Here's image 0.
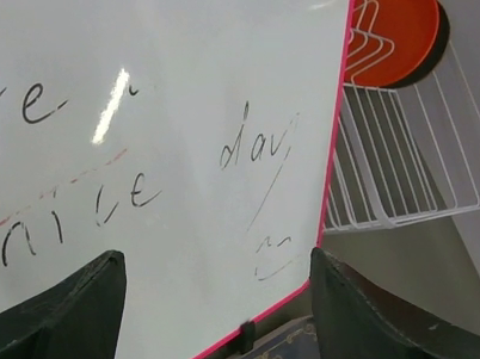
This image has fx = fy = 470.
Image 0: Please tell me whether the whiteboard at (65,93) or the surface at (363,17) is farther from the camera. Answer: The surface at (363,17)
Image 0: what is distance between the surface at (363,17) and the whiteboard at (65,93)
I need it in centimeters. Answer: 53.3 centimetres
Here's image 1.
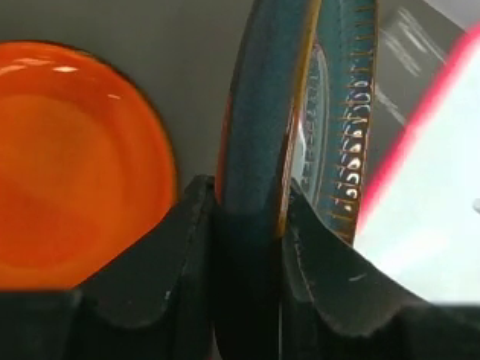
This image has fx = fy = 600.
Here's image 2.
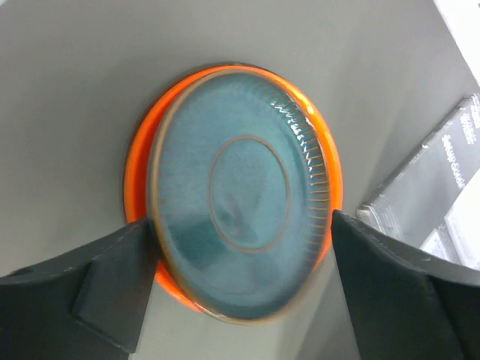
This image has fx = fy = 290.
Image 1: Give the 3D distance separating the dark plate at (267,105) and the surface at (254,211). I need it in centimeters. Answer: 1.8 centimetres
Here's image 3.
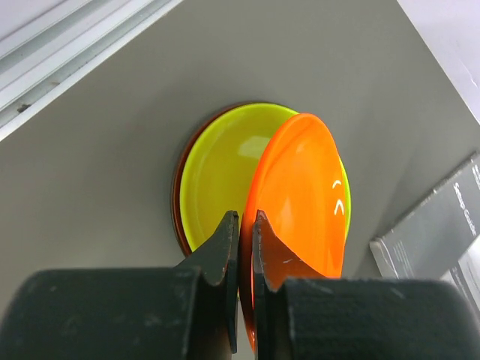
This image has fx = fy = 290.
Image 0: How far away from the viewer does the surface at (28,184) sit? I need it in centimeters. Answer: 21.6 centimetres
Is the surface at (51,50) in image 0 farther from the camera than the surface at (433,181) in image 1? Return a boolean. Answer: False
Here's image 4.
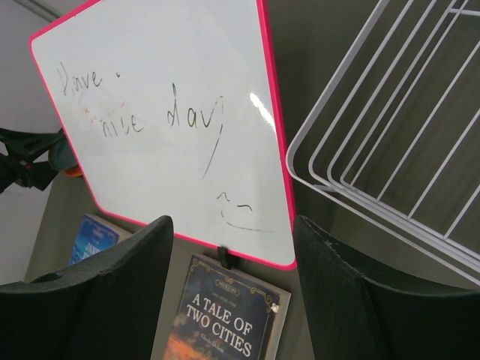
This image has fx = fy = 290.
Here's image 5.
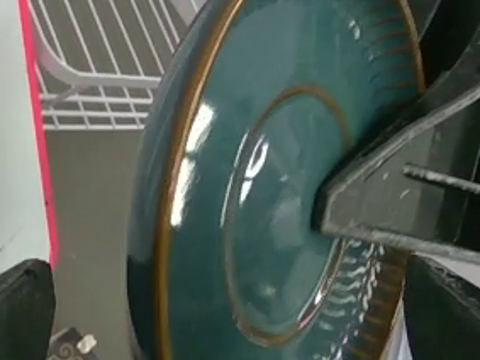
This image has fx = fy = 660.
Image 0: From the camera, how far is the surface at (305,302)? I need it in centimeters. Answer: 48.8 centimetres
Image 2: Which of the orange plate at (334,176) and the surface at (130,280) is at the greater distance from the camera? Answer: The orange plate at (334,176)
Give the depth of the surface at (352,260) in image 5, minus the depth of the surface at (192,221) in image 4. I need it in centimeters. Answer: -16.9 centimetres
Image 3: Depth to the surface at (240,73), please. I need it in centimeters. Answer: 25.4 centimetres
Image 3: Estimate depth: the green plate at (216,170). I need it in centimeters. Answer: 21.0 centimetres
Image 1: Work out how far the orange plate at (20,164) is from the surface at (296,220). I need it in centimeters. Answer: 25.5 centimetres
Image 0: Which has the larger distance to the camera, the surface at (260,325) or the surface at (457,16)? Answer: The surface at (457,16)
